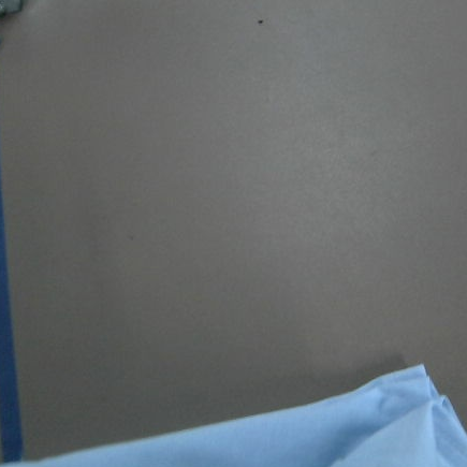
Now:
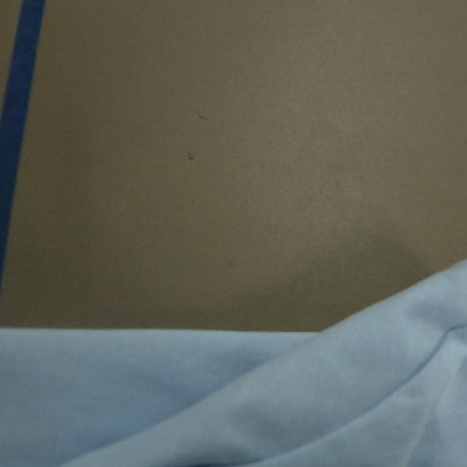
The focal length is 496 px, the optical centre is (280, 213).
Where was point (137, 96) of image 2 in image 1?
[82, 202]
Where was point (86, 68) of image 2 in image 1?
[40, 192]
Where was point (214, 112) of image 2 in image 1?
[142, 197]
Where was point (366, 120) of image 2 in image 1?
[263, 168]
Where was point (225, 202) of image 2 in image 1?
[164, 265]
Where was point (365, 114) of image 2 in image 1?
[261, 163]
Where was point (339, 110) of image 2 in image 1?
[240, 166]
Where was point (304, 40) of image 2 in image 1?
[202, 117]
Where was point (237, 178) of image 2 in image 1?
[170, 244]
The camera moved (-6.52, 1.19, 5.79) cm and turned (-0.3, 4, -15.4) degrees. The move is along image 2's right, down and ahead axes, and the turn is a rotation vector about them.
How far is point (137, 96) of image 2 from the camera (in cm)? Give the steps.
Same point in image 1: (82, 202)
Lens distortion: small
Without the rotation = (82, 202) rotated by (0.3, -4, 15.4) degrees = (52, 141)
Parallax in x = 52 - 137 = -85 px
Pixels from centre = 52 - 280 = -228 px
Depth = (focal length * move right - pixels from centre * move ahead) / parallax = (496 * (-6.52) - (-228) * 5.79) / (-85) = (-3233.92 - (-1320.12)) / (-85) = -1913.8 / (-85) = 22.5 cm
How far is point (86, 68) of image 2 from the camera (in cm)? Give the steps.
Same point in image 1: (40, 192)
Lens distortion: small
Without the rotation = (40, 192) rotated by (0.3, -4, 15.4) degrees = (11, 119)
Parallax in x = 11 - 86 = -75 px
Pixels from centre = 11 - 280 = -269 px
Depth = (focal length * move right - pixels from centre * move ahead) / parallax = (496 * (-6.52) - (-269) * 5.79) / (-75) = (-3233.92 - (-1557.51)) / (-75) = -1676.41 / (-75) = 22.4 cm
